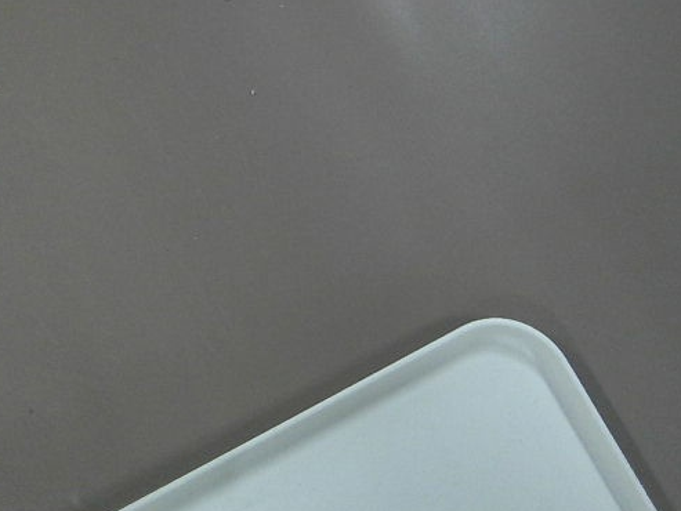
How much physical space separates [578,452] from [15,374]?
0.816ft

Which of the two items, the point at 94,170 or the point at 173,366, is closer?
the point at 173,366

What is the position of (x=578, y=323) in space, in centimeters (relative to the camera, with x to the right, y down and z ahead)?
(11.2, 3.2, 29.9)

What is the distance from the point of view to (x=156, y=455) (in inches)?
11.08

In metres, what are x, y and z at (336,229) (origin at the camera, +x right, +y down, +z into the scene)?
(-0.002, -0.012, 0.309)

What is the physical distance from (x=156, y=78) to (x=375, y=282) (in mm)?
152

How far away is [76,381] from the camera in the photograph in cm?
28.9

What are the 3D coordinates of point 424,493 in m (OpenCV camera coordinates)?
(0.036, 0.102, 0.278)

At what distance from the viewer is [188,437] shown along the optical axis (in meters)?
0.284

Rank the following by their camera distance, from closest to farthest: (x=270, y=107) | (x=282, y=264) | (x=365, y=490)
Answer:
1. (x=365, y=490)
2. (x=282, y=264)
3. (x=270, y=107)

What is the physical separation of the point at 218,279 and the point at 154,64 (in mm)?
119

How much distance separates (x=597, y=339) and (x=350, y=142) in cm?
15.2

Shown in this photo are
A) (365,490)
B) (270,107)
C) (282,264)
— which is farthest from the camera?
(270,107)

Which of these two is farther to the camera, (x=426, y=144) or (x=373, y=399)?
(x=426, y=144)

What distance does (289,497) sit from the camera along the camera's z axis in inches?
10.88

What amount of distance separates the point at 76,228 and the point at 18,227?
26mm

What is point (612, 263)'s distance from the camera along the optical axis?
307mm

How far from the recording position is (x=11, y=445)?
0.924 ft

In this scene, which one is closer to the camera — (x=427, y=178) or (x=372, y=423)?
(x=372, y=423)

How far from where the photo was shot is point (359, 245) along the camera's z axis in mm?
307

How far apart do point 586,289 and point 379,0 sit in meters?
0.187

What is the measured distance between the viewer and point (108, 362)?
0.291 metres

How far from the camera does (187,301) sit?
299 mm
